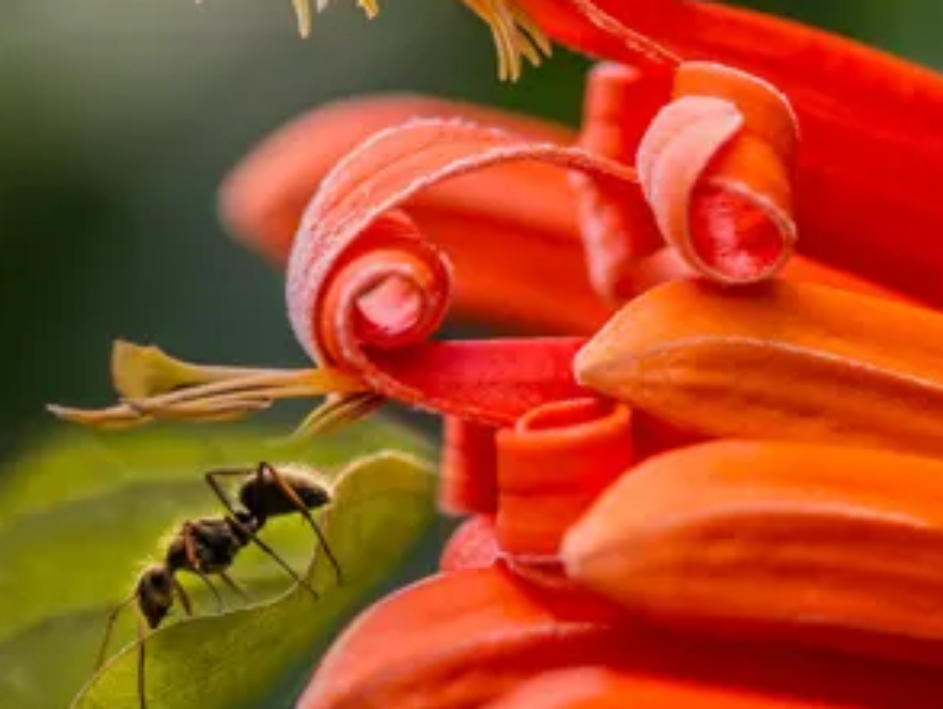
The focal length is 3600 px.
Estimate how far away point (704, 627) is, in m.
0.116
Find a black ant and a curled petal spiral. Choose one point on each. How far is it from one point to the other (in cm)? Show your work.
Black ant: at (222, 550), depth ≈ 14.2 cm
Curled petal spiral: at (412, 277), depth ≈ 12.4 cm
Difference across the image ≈ 1.3 cm
Depth difference = 14.2 − 12.4 = 1.8 cm
Distance = √(difference across the image² + depth difference²) = √(1.3² + 1.8²) = 2.2 cm
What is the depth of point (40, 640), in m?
0.153
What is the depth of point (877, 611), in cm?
11.6
